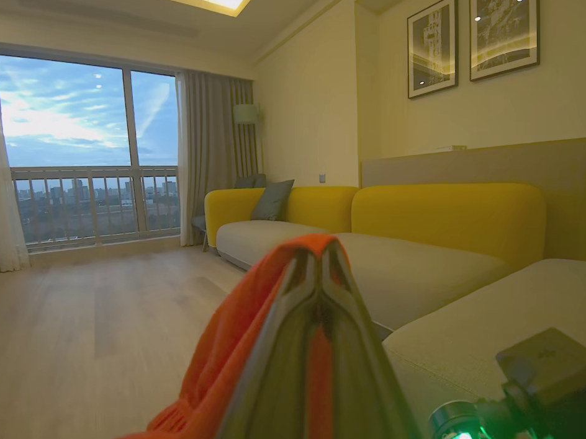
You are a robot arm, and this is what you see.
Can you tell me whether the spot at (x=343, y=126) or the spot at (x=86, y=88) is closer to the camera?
the spot at (x=343, y=126)
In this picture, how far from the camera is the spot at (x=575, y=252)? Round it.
about 4 feet
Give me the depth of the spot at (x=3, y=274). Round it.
about 10 feet
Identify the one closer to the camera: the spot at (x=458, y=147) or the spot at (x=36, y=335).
the spot at (x=36, y=335)
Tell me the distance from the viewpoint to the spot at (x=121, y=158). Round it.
about 12 feet
